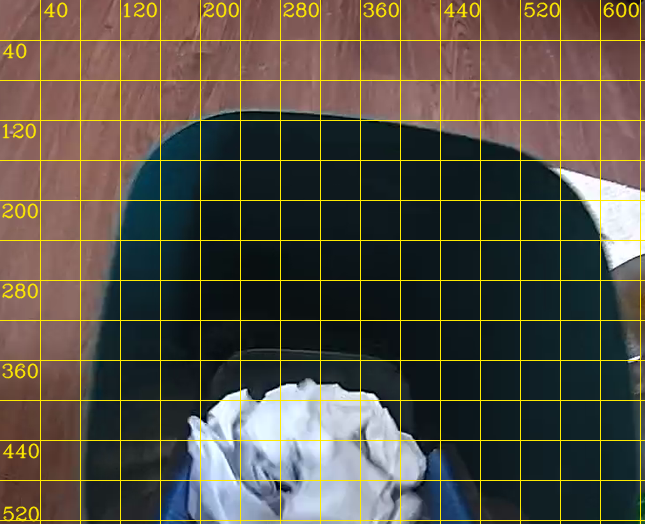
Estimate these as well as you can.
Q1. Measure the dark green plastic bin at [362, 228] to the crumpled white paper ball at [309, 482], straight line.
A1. ~239 mm

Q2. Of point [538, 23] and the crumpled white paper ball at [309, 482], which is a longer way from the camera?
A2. Point [538, 23]

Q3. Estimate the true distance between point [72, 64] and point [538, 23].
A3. ~716 mm

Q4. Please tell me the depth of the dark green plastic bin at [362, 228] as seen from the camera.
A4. ~321 mm

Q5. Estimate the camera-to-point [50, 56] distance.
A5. ~625 mm

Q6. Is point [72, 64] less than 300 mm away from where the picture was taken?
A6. No

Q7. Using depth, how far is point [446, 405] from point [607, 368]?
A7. ~197 mm

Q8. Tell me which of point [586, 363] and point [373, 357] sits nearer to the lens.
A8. Point [586, 363]

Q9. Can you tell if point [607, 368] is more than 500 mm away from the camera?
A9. No

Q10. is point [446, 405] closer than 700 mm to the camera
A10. Yes

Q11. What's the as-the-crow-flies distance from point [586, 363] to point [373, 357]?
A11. ~257 mm

